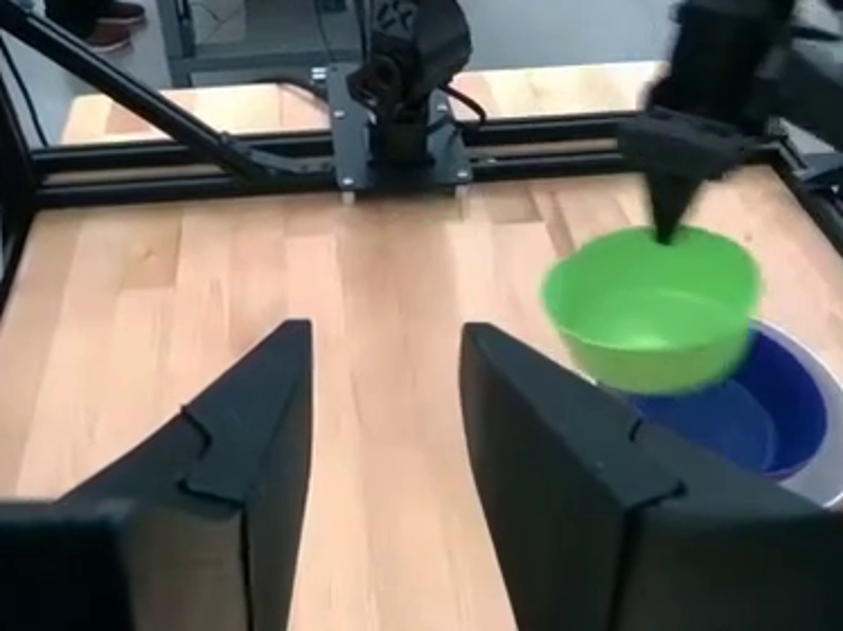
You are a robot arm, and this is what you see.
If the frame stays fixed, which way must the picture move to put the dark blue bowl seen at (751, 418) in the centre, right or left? Left
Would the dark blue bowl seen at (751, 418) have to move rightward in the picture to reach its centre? No
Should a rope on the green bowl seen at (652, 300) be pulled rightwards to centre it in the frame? No
